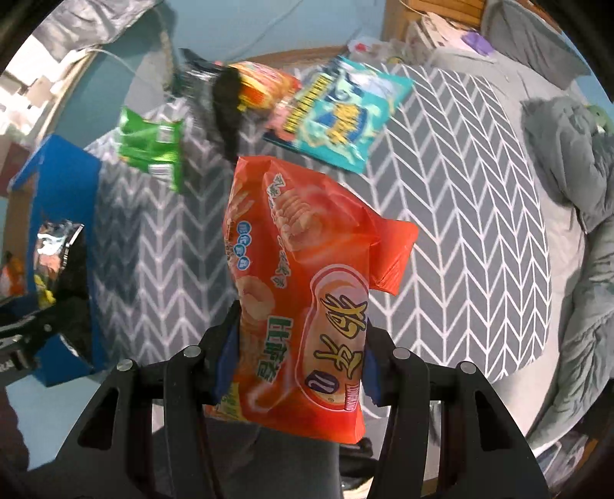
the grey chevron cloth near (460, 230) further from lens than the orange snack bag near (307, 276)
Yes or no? Yes
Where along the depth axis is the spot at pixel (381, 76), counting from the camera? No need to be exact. 8 inches
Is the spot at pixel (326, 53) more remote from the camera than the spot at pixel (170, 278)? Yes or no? Yes
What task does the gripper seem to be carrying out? It seems to be picking up or moving a snack bag, perhaps to pack it into a box.
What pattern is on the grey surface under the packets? White zigzag chevron lines
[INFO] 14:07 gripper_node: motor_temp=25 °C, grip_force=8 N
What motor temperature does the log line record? 25 °C
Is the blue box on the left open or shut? The blue box is open.
